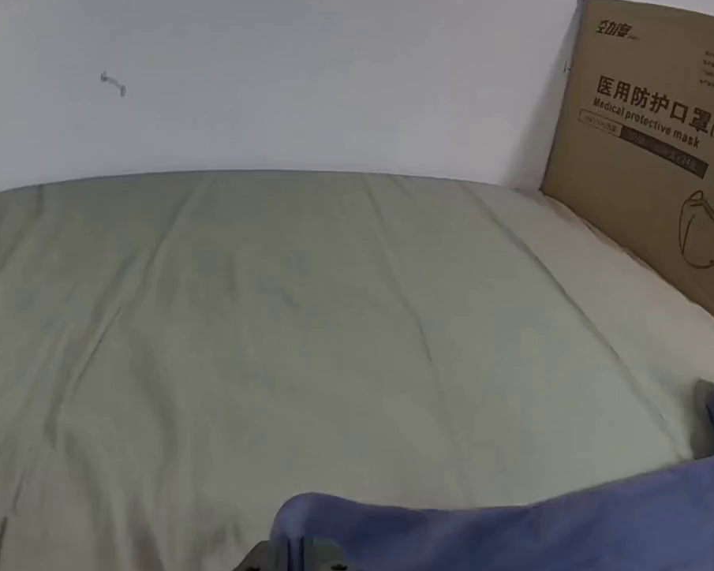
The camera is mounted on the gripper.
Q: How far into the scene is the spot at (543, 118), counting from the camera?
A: 0.959 m.
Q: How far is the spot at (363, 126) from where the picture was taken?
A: 0.837 m.
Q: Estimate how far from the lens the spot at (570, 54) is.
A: 0.897 m.
